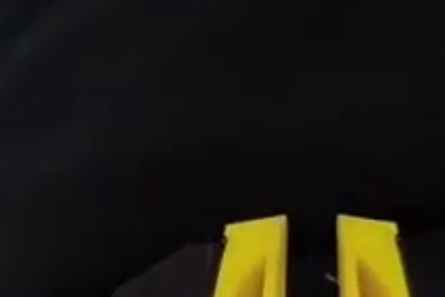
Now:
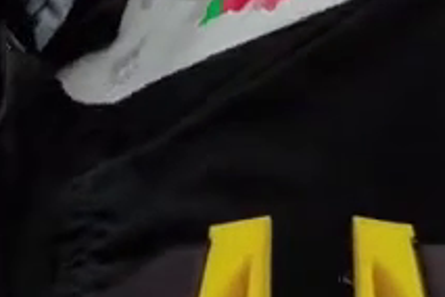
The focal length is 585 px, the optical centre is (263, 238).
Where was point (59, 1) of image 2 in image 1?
out of view
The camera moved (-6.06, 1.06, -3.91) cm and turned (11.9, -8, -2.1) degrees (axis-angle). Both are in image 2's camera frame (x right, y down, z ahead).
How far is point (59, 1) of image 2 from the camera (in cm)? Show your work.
Match in image 1: out of view, so can't triangulate
Estimated depth ≈ 89.4 cm
